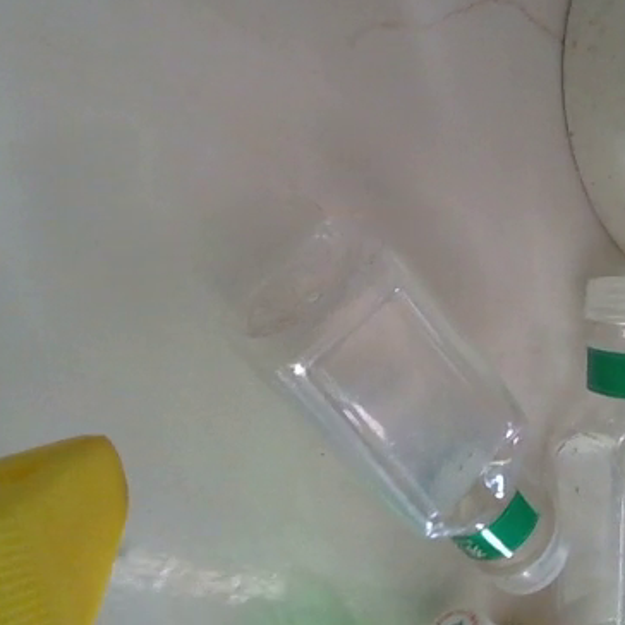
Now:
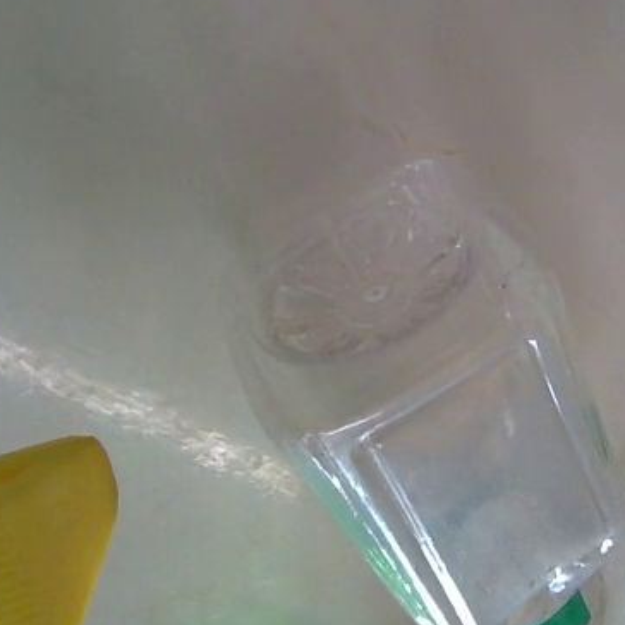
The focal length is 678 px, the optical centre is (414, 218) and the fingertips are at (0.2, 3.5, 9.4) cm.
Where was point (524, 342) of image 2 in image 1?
[392, 290]
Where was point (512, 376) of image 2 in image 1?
[394, 316]
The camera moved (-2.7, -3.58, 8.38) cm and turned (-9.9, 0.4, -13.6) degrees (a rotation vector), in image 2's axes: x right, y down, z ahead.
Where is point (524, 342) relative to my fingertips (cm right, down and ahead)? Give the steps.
Same point in image 1: (392, 290)
Lens distortion: small
Without the rotation = (392, 290) rotated by (9.9, -0.4, 13.6) degrees = (385, 166)
Shift in y = 166 - 342 = -176 px
Pixels from centre = 166 - 218 = -52 px
Depth = (focal length × move down - pixels from centre × move ahead) / shift = (678 × (-3.58) - (-52) × 8.38) / (-176) = (-2427.24 - (-435.76)) / (-176) = -1991.48 / (-176) = 11.3 cm
Right of the camera = (x - centre x) × depth / focal length = (524 - 414) × 11.3 / 678 = 1.8 cm
Down from the camera = (y - centre y) × depth / focal length = (342 - 218) × 11.3 / 678 = 2.1 cm
From the fingertips = (right, down, depth) - fingertips = (1.8, 2.1, 11.3) - (0.2, 3.5, 9.4) = (1.6, -1.4, 1.9) cm
Would closing now pinch that exact spot? no
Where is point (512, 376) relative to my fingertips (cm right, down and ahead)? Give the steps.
Same point in image 1: (394, 316)
Lens distortion: small
Without the rotation = (394, 316) rotated by (9.9, -0.4, 13.6) degrees = (381, 191)
Shift in y = 191 - 376 = -185 px
Pixels from centre = 191 - 218 = -27 px
Depth = (focal length × move down - pixels from centre × move ahead) / shift = (678 × (-3.58) - (-27) × 8.38) / (-185) = (-2427.24 - (-226.26)) / (-185) = -2200.98 / (-185) = 11.9 cm
Right of the camera = (x - centre x) × depth / focal length = (512 - 414) × 11.9 / 678 = 1.7 cm
Down from the camera = (y - centre y) × depth / focal length = (376 - 218) × 11.9 / 678 = 2.8 cm
From the fingertips = (right, down, depth) - fingertips = (1.7, 2.8, 11.9) - (0.2, 3.5, 9.4) = (1.5, -0.7, 2.5) cm
Would closing now pinch that exact spot? no
